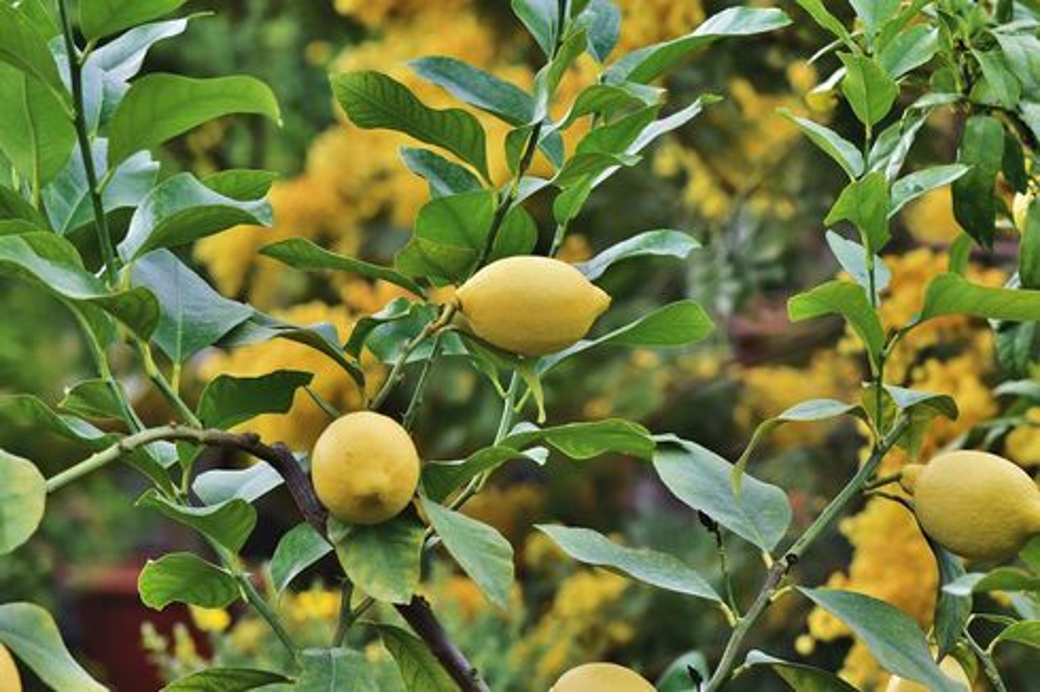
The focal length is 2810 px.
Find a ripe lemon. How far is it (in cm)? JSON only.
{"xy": [531, 304], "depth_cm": 147.2}
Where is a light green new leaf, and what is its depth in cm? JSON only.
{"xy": [631, 561], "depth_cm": 161.0}
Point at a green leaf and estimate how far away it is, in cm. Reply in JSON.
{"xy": [695, 43], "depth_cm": 158.8}
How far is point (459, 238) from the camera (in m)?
1.566
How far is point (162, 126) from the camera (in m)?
1.525
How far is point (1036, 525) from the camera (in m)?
1.544
